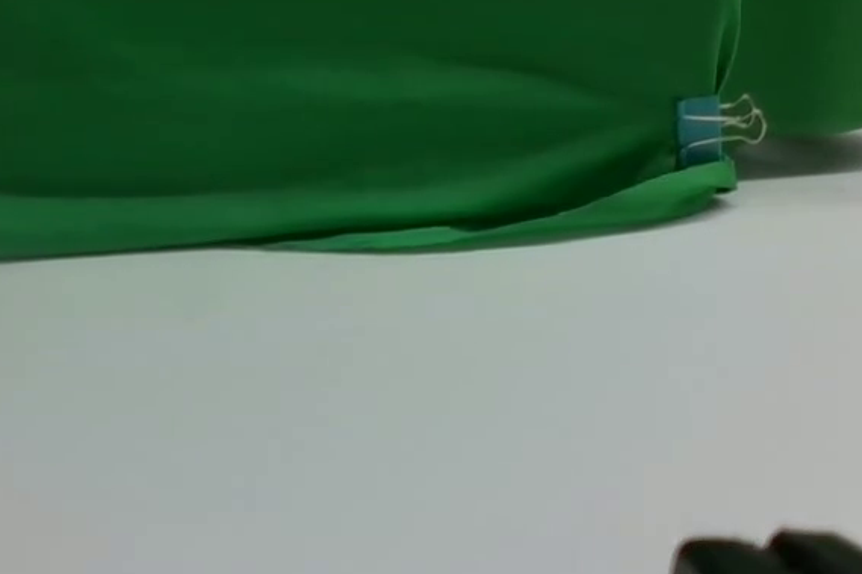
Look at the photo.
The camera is 0.26 metres above the table.
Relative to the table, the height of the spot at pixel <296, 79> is 0.07 metres.
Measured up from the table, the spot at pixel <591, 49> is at 0.08 metres.
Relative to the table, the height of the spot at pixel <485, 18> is 0.09 metres.
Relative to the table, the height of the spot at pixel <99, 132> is 0.05 metres.
